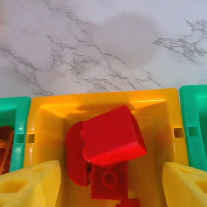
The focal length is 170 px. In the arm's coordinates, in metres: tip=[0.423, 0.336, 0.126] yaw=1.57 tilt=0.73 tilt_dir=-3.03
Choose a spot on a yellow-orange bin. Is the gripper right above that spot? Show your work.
Yellow-orange bin: pixel (167, 99)
Going straight down, the gripper lands at: (118, 165)
Offset right in the picture ~ 0.039 m
Offset up in the picture ~ 0.050 m
Picture right, in the arm's axes = (cos(yaw), sin(yaw)) = (cos(1.57), sin(1.57)) = (0.001, 1.000)
Picture up, in the arm's axes = (-sin(yaw), cos(yaw)) = (-1.000, 0.001)
Move = offset right * picture right + offset up * picture up = 0.039 * (0.001, 1.000) + 0.050 * (-1.000, 0.001) = (-0.050, 0.039) m
Target = tip + move = (0.423, 0.336) + (-0.050, 0.039) = (0.373, 0.375) m
Distance to move = sqrt((-0.050)**2 + 0.039**2) = 0.063 m
Lined up (within 0.02 m)? 0.063 >= 0.02, so no
